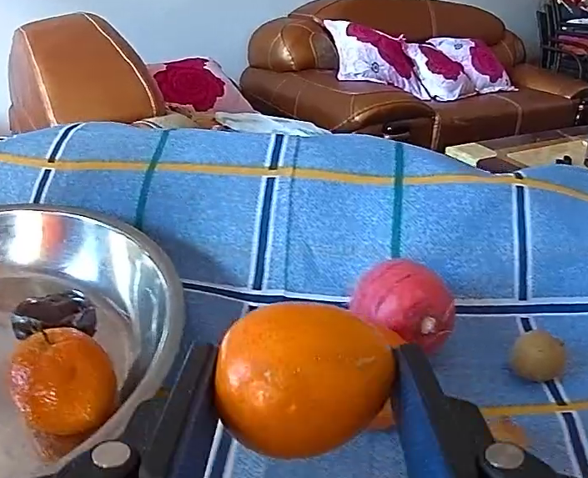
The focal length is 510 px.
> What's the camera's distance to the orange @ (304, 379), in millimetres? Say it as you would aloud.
Ninety-nine millimetres.
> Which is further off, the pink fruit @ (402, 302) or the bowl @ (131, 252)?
The bowl.
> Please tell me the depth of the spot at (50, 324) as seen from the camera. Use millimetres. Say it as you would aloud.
Two hundred thirteen millimetres.
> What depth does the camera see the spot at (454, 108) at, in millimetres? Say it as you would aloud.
Two thousand two hundred fifty-five millimetres.
